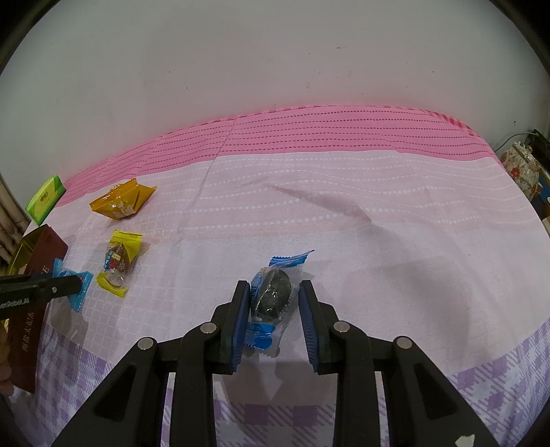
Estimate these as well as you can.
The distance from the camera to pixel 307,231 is 14.9 centimeters.
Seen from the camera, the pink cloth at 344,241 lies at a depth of 13.9 centimeters.
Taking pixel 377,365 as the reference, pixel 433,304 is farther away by 3.5 centimeters.
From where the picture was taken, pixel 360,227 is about 14.4 centimeters away.
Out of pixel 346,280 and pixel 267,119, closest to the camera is pixel 346,280.
